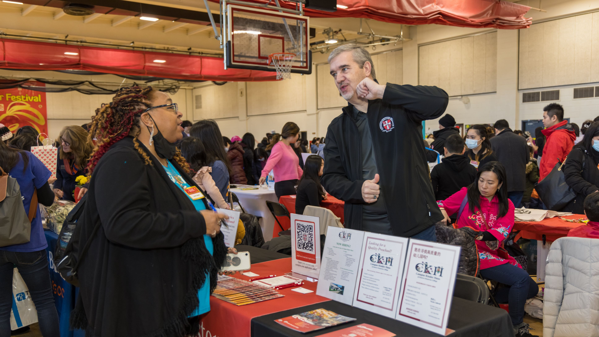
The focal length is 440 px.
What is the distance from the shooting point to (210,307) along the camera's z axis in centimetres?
156

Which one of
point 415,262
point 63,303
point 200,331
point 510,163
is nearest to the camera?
point 415,262

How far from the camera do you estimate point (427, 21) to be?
258 inches

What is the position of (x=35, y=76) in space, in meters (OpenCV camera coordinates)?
(-10.44, -3.64, 17.58)

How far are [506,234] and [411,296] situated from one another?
1937mm

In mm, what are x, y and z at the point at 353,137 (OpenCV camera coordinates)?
(212, -119, 1731)

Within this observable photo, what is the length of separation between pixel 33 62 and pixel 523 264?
9645mm

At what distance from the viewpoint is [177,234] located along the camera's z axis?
133 centimetres

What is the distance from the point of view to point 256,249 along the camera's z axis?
255 centimetres

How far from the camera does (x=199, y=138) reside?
3197mm

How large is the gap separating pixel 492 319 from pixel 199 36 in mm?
13327

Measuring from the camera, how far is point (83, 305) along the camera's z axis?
58.9 inches

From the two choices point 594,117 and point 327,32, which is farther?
point 327,32

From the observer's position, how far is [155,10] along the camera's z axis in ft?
27.4

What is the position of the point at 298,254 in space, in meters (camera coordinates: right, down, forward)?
(-0.01, 0.38, 1.95)

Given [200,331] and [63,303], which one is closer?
[200,331]

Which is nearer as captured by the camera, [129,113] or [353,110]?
[129,113]

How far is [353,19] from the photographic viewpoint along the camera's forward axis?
11.0 m

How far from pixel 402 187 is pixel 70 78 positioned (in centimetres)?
1961

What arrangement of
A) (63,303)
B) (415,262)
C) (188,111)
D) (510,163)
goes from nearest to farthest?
(415,262)
(63,303)
(510,163)
(188,111)

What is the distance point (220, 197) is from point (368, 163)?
1.24 meters

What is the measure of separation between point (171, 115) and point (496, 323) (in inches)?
49.0

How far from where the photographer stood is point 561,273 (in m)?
2.45
